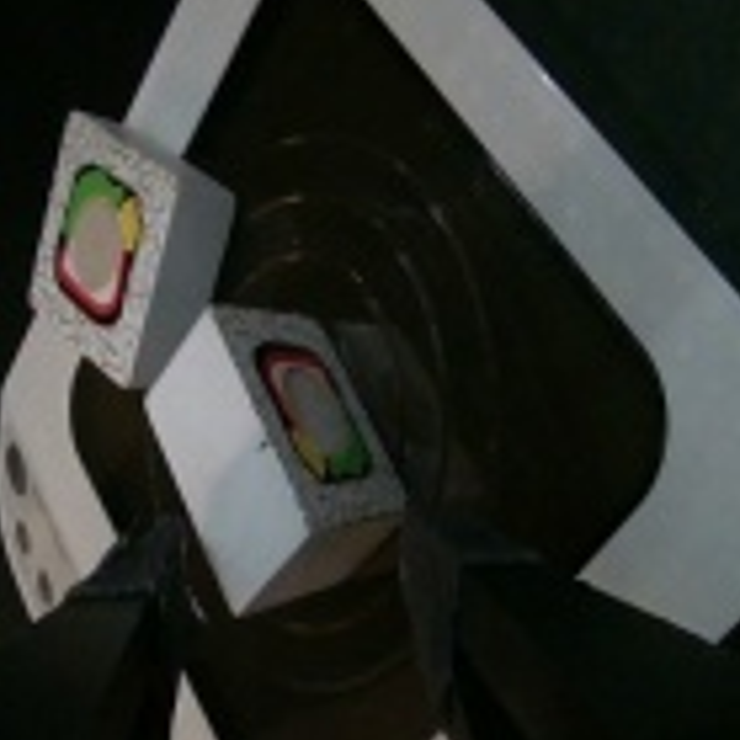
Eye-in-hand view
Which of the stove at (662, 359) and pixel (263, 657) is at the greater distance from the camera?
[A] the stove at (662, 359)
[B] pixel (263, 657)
[B]
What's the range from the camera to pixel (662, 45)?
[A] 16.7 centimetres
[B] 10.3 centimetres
[A]
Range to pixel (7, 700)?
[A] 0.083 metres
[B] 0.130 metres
[A]
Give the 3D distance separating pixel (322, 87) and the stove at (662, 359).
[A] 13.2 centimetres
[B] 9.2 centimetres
[B]
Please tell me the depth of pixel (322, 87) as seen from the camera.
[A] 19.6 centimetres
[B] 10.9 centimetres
[A]
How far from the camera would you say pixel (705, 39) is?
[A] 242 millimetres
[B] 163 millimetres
[B]
